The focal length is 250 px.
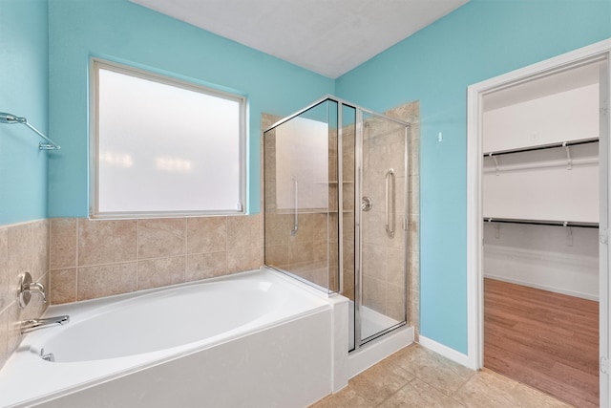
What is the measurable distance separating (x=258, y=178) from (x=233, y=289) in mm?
1009

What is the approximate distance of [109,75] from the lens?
6.07ft

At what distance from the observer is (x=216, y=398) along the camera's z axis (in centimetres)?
118

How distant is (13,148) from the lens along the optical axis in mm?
1150

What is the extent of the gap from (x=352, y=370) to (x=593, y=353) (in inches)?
74.2

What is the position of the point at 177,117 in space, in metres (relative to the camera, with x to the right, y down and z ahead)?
(-1.06, -0.72, 2.10)

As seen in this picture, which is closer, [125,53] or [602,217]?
[602,217]

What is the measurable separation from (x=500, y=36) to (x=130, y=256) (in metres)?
2.94

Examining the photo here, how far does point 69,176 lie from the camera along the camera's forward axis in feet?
5.42

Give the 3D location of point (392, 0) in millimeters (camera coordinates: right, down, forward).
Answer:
(623, -1450, 1809)

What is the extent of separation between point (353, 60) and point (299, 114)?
994 mm

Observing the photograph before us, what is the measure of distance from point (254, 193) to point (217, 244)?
0.57 metres

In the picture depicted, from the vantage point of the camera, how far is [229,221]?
2227 millimetres

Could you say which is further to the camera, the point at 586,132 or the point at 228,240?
the point at 586,132

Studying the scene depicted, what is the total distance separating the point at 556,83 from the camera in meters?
2.84

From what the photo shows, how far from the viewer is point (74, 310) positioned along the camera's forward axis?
157cm

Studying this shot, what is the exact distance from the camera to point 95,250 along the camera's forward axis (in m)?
1.70

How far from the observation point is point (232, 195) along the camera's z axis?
238cm

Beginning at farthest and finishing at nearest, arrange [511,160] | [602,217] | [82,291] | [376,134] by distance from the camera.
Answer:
[511,160]
[376,134]
[82,291]
[602,217]

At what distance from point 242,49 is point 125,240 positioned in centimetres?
188

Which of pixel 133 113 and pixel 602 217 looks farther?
pixel 133 113

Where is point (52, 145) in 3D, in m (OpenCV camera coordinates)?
(-1.45, -0.34, 1.46)

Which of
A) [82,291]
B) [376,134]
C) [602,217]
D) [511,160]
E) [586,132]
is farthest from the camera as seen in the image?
[511,160]
